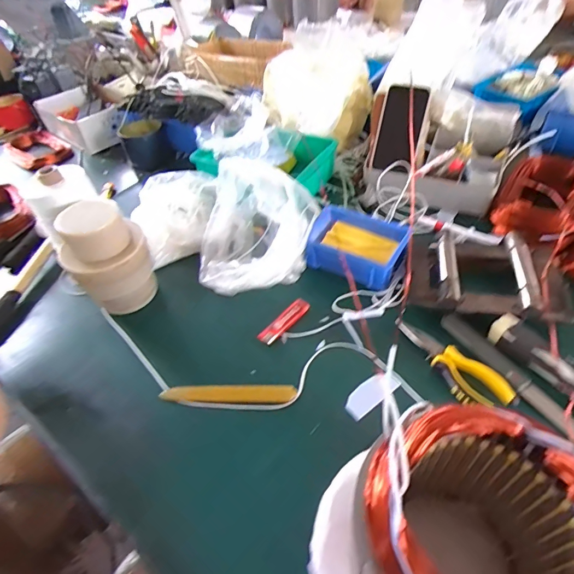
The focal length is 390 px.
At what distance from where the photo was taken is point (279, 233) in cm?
53.7

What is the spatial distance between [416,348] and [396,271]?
0.140m

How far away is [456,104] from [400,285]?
0.356 meters

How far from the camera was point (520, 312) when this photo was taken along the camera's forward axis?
483mm

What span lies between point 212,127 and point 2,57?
1.083 m

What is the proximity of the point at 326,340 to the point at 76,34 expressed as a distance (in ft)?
4.483

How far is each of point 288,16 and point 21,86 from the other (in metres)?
1.025

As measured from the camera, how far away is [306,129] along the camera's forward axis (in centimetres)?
77.9

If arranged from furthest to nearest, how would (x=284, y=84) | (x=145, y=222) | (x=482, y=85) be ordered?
(x=482, y=85), (x=284, y=84), (x=145, y=222)

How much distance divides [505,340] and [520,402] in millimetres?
78

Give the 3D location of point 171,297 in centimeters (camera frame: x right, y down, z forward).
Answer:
(-18.3, 1.6, 61.3)

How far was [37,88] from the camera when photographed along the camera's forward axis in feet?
3.383

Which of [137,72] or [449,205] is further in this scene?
[137,72]

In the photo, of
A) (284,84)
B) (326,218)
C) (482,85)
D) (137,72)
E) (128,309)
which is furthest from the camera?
(137,72)

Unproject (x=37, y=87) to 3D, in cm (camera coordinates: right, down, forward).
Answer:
(-67.0, -53.8, 103.7)

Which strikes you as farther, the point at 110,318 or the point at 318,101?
the point at 318,101

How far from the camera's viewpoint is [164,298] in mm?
610

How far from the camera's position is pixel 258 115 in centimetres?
71.1

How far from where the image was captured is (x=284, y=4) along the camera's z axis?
150.0cm

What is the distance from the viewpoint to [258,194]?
1.852ft

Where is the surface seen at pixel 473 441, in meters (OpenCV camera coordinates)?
(0.130, 0.107, 0.268)

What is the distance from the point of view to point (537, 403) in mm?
423

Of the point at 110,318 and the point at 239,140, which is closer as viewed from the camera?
the point at 110,318
